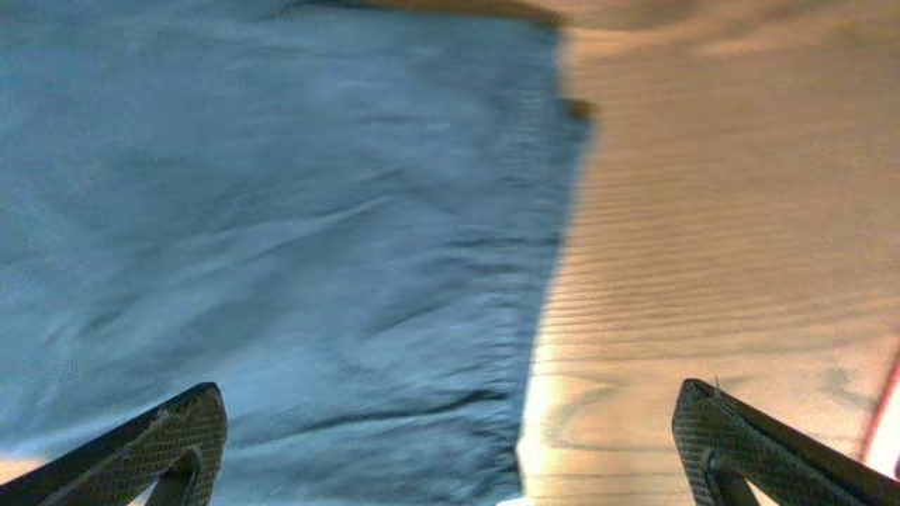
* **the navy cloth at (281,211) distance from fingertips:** 16.9 cm
